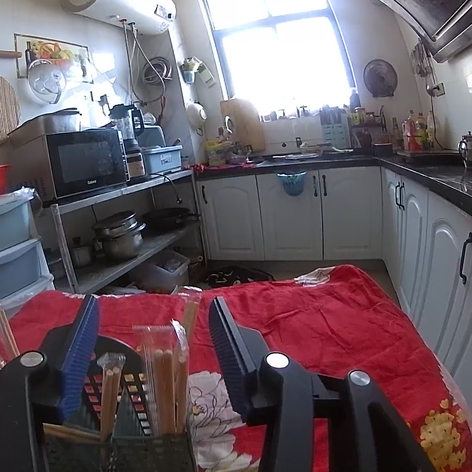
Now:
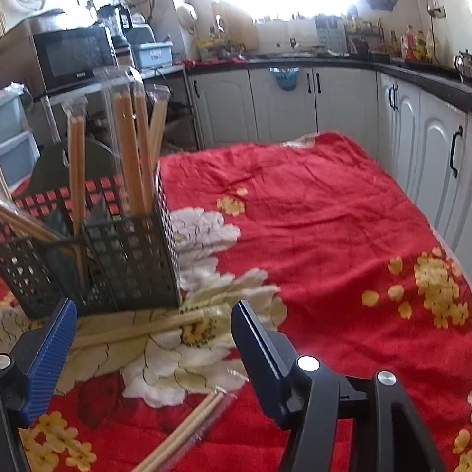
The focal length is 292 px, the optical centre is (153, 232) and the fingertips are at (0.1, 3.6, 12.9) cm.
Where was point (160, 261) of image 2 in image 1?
[183, 461]
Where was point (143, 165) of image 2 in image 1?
[178, 406]
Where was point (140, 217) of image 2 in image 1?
[170, 435]
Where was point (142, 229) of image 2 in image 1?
[170, 442]
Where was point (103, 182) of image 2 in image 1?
[127, 377]
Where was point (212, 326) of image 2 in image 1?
out of view
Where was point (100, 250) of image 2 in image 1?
[126, 453]
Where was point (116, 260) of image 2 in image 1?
[141, 459]
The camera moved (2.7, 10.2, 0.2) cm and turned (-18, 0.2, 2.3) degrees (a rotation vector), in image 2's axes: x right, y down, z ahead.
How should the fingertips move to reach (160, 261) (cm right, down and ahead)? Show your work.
Match in image 1: (183, 461)
Lens distortion: too large to triangulate
Depth ≈ 24.2 cm
Right of the camera = (x - centre x) × depth / focal length = (160 - 153) × 24.2 / 292 = 0.6 cm
Down from the camera = (y - centre y) × depth / focal length = (261 - 232) × 24.2 / 292 = 2.4 cm
From the fingertips = (right, down, depth) - fingertips = (0.6, 2.4, 24.2) - (0.1, 3.6, 12.9) = (0.5, -1.2, 11.3) cm
Would the fingertips close on that exact spot? no
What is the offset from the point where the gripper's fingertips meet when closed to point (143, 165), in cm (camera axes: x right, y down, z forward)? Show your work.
Match in image 1: (178, 406)
Lens distortion: too large to triangulate
Depth ≈ 19.5 cm
Right of the camera = (x - centre x) × depth / focal length = (143 - 153) × 19.5 / 292 = -0.7 cm
Down from the camera = (y - centre y) × depth / focal length = (165 - 232) × 19.5 / 292 = -4.5 cm
From the fingertips = (right, down, depth) - fingertips = (-0.7, -4.5, 19.5) - (0.1, 3.6, 12.9) = (-0.8, -8.1, 6.6) cm
Would the fingertips close on that exact spot? no
